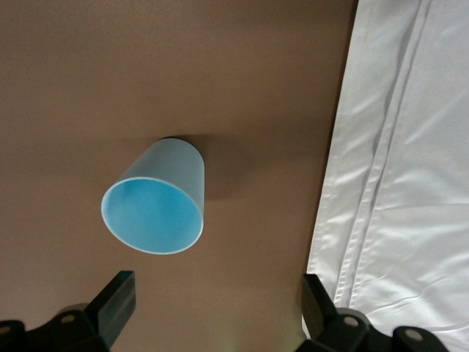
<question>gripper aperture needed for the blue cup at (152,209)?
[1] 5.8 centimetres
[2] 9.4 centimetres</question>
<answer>2</answer>
